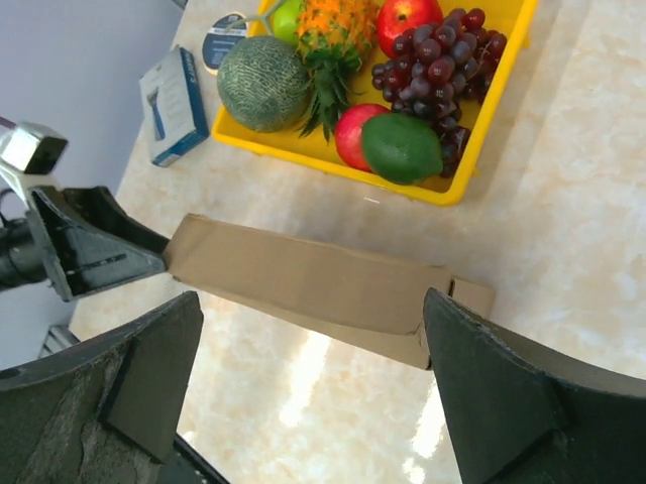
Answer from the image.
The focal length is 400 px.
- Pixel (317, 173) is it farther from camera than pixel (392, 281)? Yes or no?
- Yes.
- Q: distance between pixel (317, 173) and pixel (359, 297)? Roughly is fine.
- 30cm.
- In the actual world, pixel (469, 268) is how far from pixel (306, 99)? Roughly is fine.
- 29cm.
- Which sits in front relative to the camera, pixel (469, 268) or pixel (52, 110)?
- Pixel (469, 268).
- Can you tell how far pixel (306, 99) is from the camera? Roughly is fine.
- 51cm.
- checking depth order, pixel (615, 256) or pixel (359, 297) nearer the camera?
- Pixel (359, 297).
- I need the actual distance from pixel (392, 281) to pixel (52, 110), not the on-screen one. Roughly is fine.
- 72cm.
